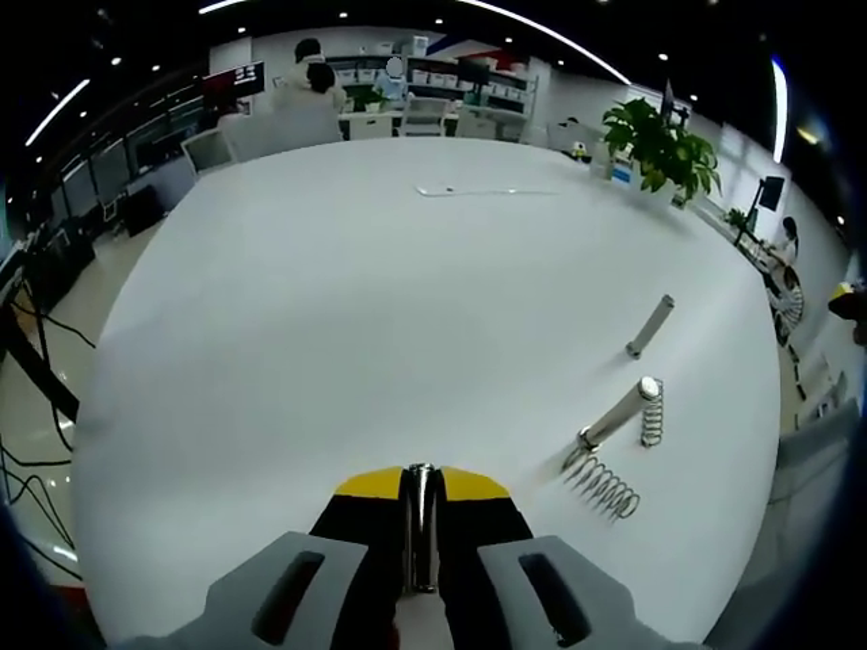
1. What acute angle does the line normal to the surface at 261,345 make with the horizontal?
90°
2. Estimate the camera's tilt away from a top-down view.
45°
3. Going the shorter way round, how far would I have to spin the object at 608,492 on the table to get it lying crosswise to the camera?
44°
